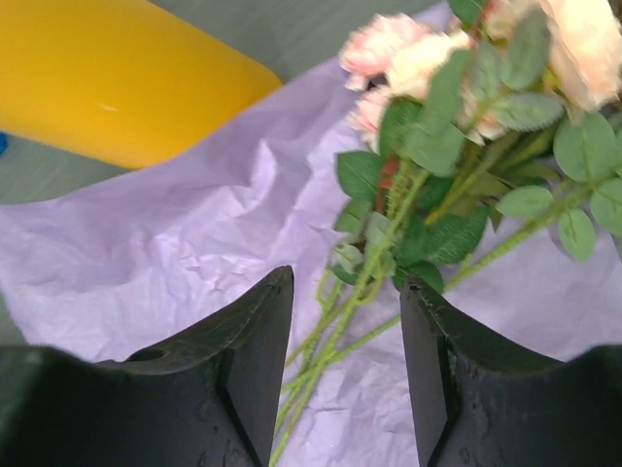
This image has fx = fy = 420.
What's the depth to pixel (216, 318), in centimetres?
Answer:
About 10.2 cm from the camera.
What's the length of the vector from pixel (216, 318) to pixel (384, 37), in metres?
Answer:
It comes to 0.235 m.
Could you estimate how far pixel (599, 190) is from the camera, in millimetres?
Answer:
It's about 220 mm away.
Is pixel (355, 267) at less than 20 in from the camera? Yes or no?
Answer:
yes
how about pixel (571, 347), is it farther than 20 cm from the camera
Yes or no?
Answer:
yes
